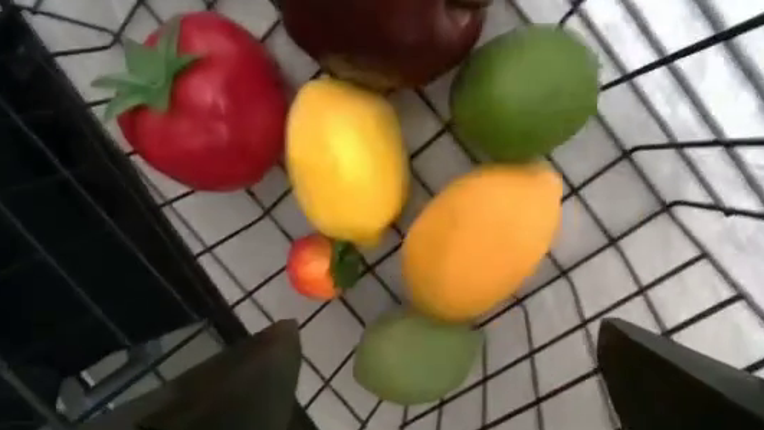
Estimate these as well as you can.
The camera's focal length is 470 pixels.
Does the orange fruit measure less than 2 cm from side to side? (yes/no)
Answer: no
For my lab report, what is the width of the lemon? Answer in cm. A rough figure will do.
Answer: 5 cm
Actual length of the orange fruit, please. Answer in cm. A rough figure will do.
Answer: 8 cm
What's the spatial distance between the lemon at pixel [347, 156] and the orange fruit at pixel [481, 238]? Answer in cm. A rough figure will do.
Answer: 6 cm
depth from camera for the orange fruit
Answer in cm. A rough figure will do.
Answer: 17 cm
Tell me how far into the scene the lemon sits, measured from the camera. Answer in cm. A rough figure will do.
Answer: 18 cm
